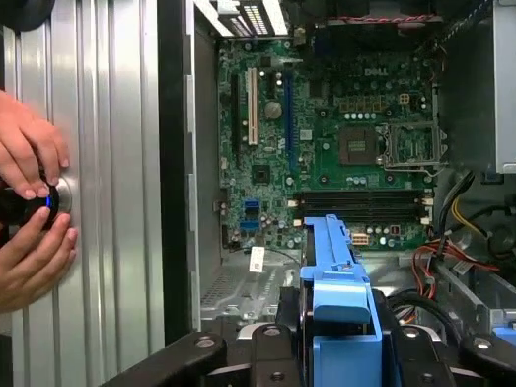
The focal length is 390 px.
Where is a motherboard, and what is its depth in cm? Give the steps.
Location: (328, 134)
Endpoints: (220, 143), (439, 146)
Apparent size = sqrt((439 - 220)**2 + (146 - 143)**2) = 219 px
Real size ~ 24.3 cm
Depth = focal length * real size / apparent size = 390 * 24.3 / 219 = 43.3 cm
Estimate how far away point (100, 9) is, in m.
0.473
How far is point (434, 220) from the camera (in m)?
0.442
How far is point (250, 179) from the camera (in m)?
0.448
